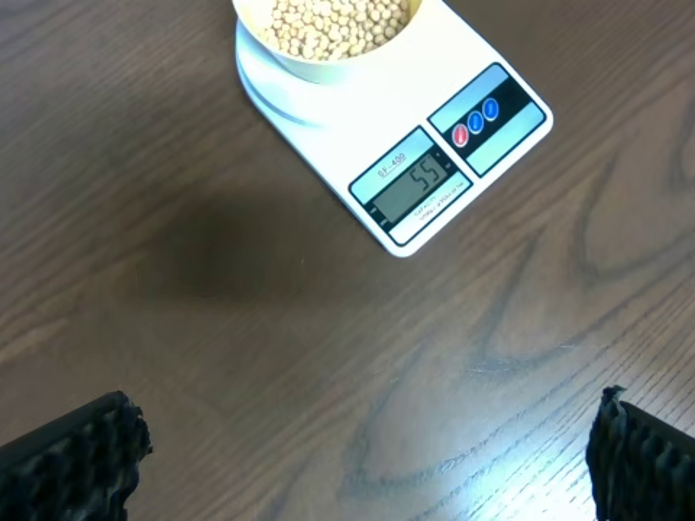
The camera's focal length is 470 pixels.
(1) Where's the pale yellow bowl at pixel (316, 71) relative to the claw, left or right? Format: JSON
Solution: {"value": "left"}
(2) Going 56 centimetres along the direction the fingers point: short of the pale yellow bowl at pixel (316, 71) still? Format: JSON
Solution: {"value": false}
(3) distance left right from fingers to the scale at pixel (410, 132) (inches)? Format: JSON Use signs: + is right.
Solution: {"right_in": 1.1}
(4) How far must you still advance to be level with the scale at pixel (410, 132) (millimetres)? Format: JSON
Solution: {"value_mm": 257}
